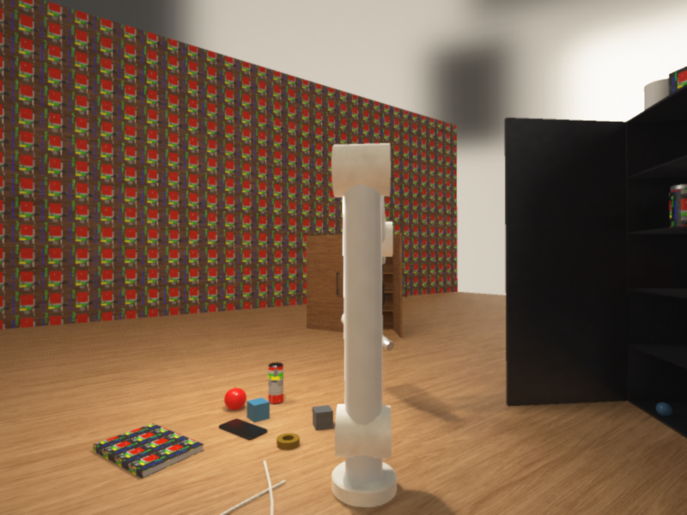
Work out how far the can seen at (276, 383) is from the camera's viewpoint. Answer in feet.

4.6

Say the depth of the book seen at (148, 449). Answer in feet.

3.4

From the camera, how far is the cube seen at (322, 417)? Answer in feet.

3.9

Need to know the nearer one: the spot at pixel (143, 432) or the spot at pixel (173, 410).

spot at pixel (143, 432)

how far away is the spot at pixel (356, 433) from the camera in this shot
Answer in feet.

2.7

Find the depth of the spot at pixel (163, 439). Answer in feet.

3.6

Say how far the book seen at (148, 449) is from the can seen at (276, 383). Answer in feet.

1.5

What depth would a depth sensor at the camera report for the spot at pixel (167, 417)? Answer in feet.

4.2

